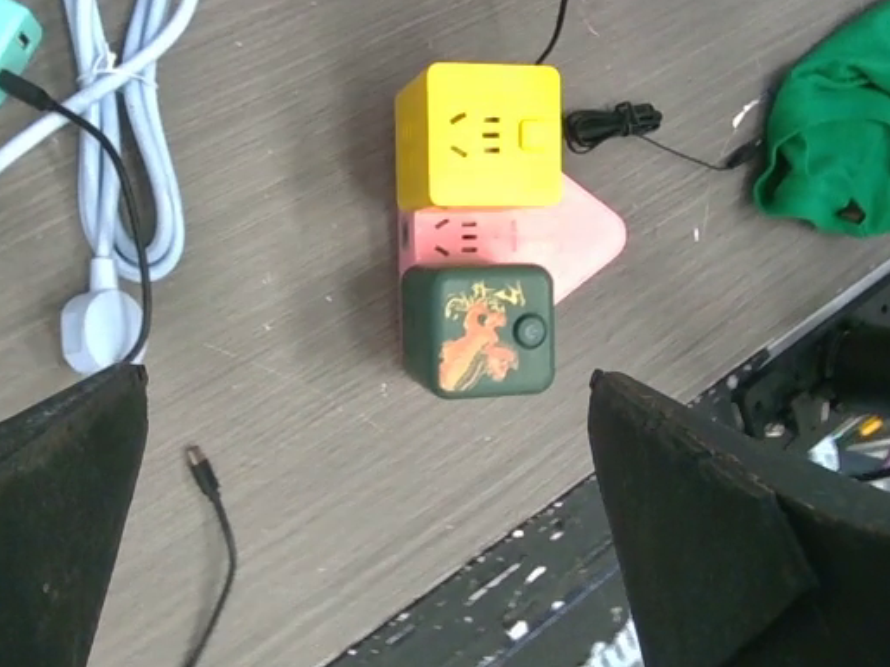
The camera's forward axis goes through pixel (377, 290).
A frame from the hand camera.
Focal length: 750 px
Prompt: What are the components, in centimeters, of the vector that starts at the fingertips and ends at the yellow cube adapter? Use camera axes x right, y down, z forward.
Response: 4.4, -9.2, 15.9

Prompt: Determine where the pink power strip lies with respect to the gripper's fingertips, reporting x, y, z in centimeters with camera axes x right, y down, z forward.
Response: 9.8, -4.5, 23.4

